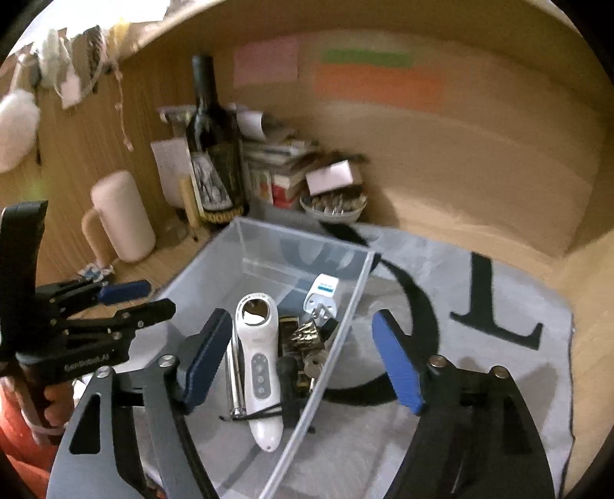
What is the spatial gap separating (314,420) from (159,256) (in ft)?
1.151

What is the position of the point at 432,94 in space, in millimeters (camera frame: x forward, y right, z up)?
(245, 191, 232)

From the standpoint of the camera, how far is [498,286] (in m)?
0.260

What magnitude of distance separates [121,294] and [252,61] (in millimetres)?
440

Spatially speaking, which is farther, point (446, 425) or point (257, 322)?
point (257, 322)

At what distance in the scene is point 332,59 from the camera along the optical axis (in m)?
0.279

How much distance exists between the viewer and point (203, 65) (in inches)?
8.15

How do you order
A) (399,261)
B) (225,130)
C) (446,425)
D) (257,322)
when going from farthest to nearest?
(399,261) > (225,130) > (257,322) > (446,425)

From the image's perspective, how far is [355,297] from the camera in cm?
18.7

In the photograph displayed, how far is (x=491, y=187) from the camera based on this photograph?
27.2cm

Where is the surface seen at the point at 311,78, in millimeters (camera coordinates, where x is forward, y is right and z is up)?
(317, 17, 295)

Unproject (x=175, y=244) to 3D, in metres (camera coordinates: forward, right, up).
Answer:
(0.386, -0.225, 0.018)

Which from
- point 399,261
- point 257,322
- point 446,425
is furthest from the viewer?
point 399,261

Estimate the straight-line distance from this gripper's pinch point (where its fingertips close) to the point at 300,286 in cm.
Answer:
15.9

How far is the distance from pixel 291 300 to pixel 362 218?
0.234m

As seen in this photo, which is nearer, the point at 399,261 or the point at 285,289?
the point at 285,289

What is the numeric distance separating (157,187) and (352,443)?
0.506m

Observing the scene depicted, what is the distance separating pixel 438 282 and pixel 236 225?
0.893 feet

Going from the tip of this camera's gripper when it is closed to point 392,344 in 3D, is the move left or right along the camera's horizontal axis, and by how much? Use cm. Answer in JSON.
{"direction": "right", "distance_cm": 3.6}

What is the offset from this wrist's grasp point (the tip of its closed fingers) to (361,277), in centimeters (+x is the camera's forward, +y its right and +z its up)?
(7.4, 5.2, 1.7)

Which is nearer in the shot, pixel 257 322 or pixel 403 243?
pixel 257 322

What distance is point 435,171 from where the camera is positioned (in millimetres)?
315

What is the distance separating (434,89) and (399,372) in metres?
0.360

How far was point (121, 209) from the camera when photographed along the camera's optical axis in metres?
0.285

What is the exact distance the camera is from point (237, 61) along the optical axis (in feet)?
1.121

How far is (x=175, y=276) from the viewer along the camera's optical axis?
324mm

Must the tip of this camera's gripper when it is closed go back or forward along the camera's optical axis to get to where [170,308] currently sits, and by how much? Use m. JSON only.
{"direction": "forward", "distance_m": 0.039}
